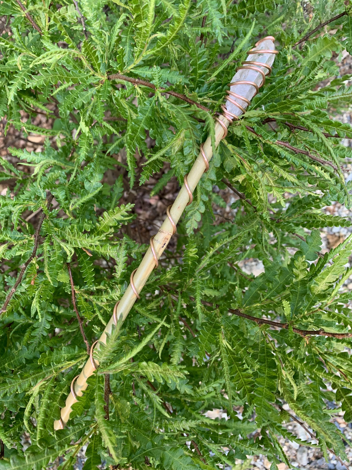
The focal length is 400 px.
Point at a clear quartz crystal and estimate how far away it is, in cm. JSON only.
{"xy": [250, 77], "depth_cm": 27.0}
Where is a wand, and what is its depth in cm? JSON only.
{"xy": [183, 199], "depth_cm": 28.0}
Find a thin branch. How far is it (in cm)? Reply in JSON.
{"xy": [153, 87], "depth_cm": 27.4}
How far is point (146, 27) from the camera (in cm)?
24.5
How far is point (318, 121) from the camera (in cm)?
26.5
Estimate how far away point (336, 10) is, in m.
0.32
